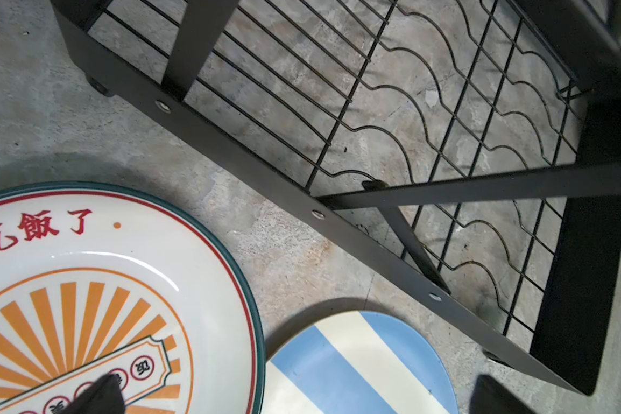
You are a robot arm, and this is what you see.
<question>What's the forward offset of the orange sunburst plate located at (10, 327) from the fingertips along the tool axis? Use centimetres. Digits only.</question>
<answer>7.3</answer>
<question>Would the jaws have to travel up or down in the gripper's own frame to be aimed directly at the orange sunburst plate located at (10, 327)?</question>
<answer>down</answer>
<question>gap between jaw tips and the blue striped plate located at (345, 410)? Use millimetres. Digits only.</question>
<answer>195</answer>
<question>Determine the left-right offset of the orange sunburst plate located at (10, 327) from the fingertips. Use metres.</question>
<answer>0.142 to the left</answer>
